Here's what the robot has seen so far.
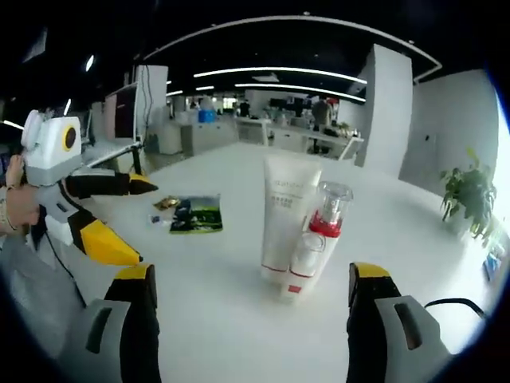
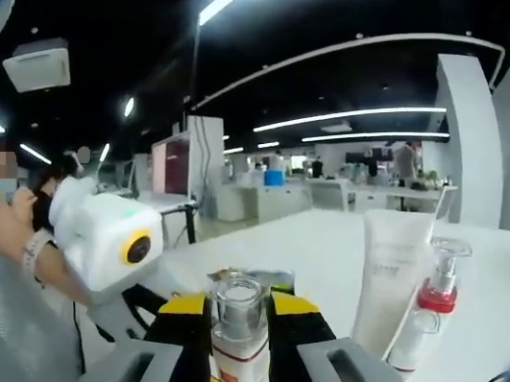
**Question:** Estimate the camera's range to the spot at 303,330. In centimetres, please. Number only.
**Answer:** 6.4

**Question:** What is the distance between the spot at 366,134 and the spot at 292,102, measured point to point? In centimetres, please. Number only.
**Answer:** 212.5

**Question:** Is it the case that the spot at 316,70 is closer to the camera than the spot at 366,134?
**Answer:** yes

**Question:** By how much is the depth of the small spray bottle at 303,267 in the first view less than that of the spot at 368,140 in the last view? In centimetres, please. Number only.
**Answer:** 435.3

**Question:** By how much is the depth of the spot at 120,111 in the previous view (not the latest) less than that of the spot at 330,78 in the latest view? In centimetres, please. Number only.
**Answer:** 258.1

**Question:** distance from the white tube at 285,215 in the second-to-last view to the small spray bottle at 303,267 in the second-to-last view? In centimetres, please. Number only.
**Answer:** 6.1

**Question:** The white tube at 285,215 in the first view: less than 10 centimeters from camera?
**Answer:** no

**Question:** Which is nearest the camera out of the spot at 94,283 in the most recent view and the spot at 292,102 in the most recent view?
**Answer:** spot at 94,283 in the most recent view

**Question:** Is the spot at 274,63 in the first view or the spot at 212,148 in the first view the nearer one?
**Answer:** spot at 212,148 in the first view

